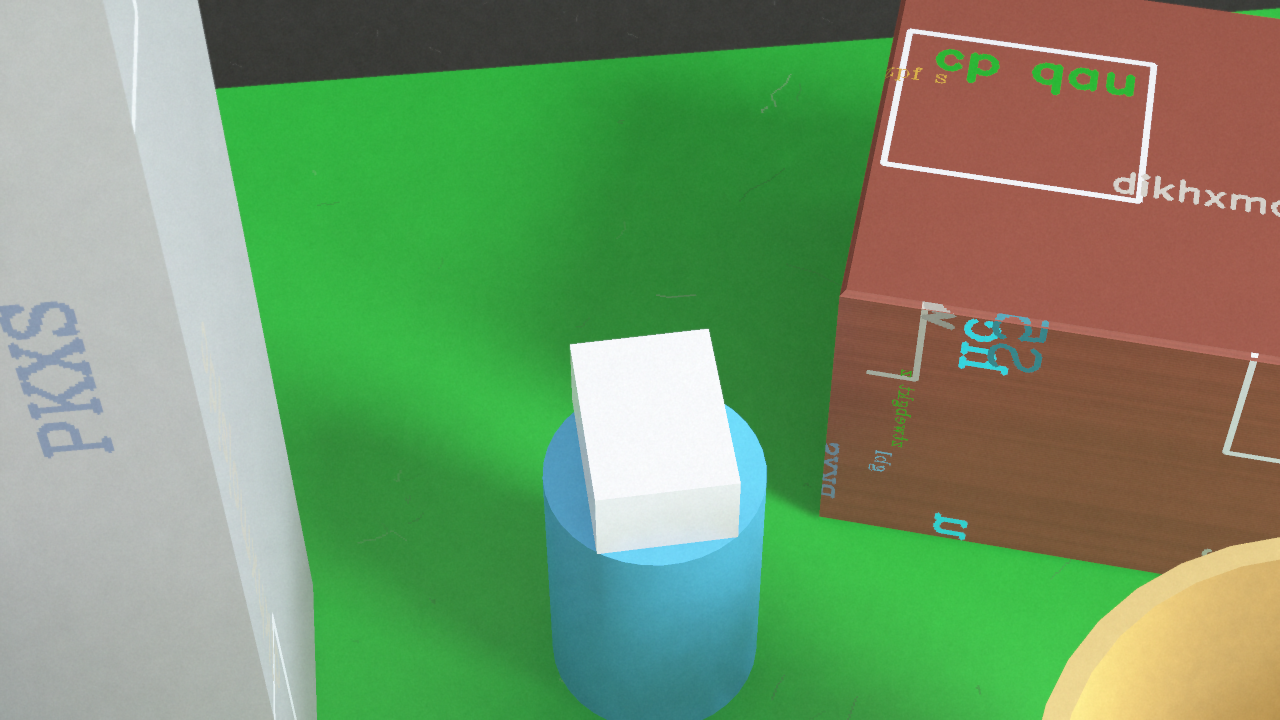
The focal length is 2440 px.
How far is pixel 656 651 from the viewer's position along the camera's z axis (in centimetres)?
34.5

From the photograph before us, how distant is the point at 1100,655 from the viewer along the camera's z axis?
0.278m

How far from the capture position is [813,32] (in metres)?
0.704

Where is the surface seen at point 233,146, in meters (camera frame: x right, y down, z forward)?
(-0.073, -0.038, 0.437)

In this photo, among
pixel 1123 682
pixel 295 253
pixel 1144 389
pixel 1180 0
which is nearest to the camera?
pixel 1123 682

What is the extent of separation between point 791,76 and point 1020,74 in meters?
0.084

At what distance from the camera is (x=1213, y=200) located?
35.3cm

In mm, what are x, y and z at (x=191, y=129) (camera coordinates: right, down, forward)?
(-49, -25, 264)

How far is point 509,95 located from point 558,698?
0.419 ft

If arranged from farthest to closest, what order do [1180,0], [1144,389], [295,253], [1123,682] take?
[1180,0] → [295,253] → [1144,389] → [1123,682]

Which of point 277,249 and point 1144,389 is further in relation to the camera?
point 277,249

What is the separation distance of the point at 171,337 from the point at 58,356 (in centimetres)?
1.1

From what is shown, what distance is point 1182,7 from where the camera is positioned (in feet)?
1.242

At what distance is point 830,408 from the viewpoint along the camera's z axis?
0.363m

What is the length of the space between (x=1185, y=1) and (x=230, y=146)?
0.365 meters

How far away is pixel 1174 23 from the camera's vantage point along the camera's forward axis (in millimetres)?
376

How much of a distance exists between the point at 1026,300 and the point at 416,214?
128 mm

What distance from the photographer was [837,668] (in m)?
0.369

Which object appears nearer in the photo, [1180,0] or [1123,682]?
[1123,682]

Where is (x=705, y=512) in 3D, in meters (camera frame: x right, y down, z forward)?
(0.009, 0.020, 0.325)

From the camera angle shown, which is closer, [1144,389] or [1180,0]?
[1144,389]

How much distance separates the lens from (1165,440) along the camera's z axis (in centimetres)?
35.3

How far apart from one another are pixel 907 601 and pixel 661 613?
55mm
